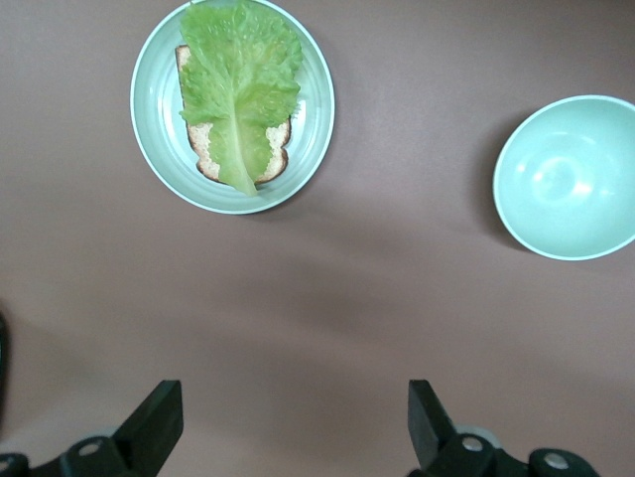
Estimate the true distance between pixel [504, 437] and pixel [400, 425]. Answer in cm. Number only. 11.4
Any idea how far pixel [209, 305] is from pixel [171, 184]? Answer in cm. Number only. 13.9
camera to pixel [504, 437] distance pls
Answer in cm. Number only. 42.3
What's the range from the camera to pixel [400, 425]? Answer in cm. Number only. 43.3
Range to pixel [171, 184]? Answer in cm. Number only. 38.3
